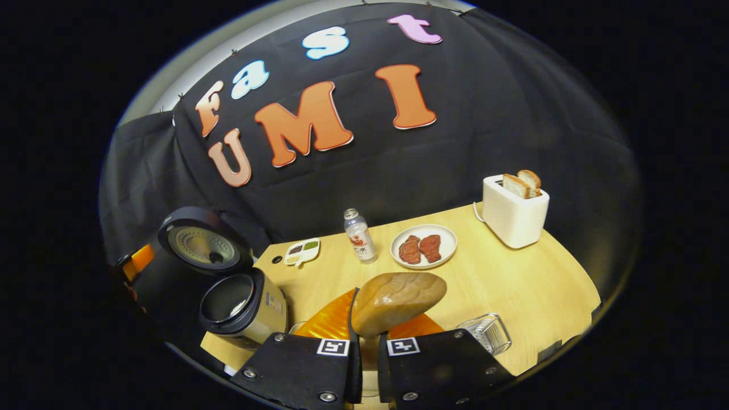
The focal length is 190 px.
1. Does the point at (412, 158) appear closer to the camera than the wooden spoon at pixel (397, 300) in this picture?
no
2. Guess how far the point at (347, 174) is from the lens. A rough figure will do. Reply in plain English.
The point at (347, 174) appears at a camera distance of 71 cm.
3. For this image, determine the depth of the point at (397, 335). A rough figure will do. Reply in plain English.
From the viewpoint of this photo, the point at (397, 335) is 7 cm away.
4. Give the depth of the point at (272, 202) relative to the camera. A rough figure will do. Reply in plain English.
The estimated depth of the point at (272, 202) from the camera is 81 cm.
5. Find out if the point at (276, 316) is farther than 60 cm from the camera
no
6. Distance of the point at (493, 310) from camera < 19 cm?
no
